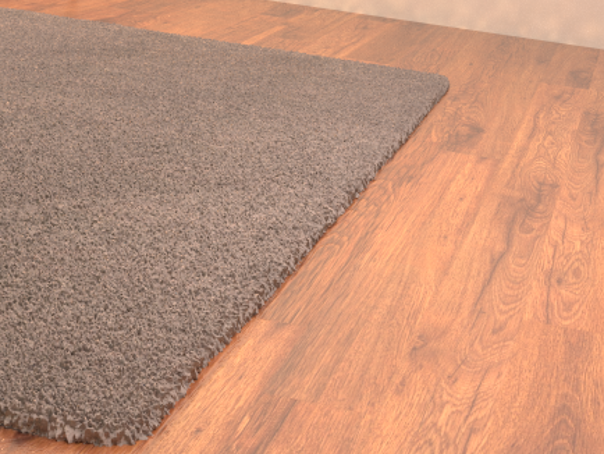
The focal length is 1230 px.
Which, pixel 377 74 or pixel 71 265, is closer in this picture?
pixel 71 265

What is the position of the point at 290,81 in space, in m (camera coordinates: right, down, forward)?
(-0.02, -0.32, 2.82)

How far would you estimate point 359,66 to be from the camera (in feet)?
10.1

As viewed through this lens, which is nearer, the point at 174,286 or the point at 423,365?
the point at 423,365

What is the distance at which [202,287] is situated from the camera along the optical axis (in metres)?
1.55

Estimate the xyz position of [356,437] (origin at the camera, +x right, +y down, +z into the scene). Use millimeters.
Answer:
(56, 215, 1247)

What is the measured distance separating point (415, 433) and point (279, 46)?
218 centimetres

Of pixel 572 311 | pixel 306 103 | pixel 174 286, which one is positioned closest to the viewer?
pixel 174 286

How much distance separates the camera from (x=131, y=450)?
3.86 ft

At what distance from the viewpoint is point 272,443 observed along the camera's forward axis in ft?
3.99

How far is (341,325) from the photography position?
1.54 metres

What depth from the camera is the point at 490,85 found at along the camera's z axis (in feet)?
10.3

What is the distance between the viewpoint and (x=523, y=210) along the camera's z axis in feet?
6.91

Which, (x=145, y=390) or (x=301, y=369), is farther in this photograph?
(x=301, y=369)

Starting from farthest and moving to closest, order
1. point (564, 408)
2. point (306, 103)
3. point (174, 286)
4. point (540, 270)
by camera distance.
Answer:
1. point (306, 103)
2. point (540, 270)
3. point (174, 286)
4. point (564, 408)

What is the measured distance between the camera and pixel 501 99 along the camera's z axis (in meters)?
2.98

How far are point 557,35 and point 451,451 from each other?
112 inches

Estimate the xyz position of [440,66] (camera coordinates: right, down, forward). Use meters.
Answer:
(0.36, -0.41, 3.31)

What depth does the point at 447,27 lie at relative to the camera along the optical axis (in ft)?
13.0

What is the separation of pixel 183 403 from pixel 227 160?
900mm

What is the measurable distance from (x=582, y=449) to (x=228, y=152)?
1.07 m

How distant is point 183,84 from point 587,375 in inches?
56.4

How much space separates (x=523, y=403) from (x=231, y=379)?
0.33m
